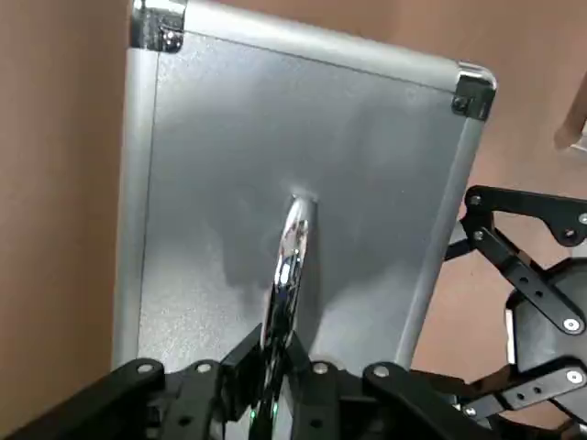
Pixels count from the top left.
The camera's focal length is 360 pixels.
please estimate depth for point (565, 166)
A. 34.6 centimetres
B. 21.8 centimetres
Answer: A
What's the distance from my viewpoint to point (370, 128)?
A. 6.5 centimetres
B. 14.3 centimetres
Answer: B
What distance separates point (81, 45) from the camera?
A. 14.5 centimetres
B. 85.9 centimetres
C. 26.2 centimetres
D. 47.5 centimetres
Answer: C
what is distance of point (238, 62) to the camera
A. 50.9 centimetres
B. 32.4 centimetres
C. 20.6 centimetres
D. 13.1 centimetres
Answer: D
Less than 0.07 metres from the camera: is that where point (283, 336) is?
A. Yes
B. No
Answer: B
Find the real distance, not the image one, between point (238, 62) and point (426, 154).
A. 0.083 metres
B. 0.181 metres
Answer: A
